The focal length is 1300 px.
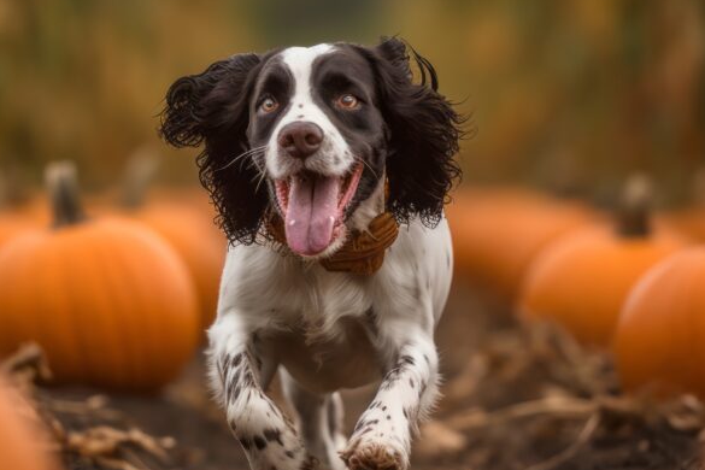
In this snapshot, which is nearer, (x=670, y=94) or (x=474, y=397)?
(x=474, y=397)

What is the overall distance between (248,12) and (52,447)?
42.7 metres

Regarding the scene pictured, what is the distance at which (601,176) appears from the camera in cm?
1476

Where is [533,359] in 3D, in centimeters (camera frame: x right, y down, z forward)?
(90, 62, 651)

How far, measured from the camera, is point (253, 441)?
366cm

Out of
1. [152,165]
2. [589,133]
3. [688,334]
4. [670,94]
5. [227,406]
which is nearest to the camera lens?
[227,406]

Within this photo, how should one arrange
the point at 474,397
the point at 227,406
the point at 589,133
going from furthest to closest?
the point at 589,133 → the point at 474,397 → the point at 227,406

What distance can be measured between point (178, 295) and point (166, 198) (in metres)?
8.24

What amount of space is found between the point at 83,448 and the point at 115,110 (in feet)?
43.2

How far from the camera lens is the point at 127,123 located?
1773cm

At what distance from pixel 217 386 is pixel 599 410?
1654 mm

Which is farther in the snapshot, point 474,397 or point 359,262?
point 474,397

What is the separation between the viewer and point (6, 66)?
1265 centimetres

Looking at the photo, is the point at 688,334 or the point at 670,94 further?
the point at 670,94

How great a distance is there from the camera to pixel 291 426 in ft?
12.1

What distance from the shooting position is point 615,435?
4.91 m

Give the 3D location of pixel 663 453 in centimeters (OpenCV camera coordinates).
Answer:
(105, 74, 447)

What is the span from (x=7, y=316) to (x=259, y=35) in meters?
42.5

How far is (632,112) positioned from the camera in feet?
45.2

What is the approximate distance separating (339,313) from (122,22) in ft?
50.1

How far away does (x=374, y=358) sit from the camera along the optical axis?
4.21 metres

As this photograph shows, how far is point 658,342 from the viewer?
495 cm

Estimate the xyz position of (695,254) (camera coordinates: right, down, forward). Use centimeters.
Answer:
(132, 8, 506)
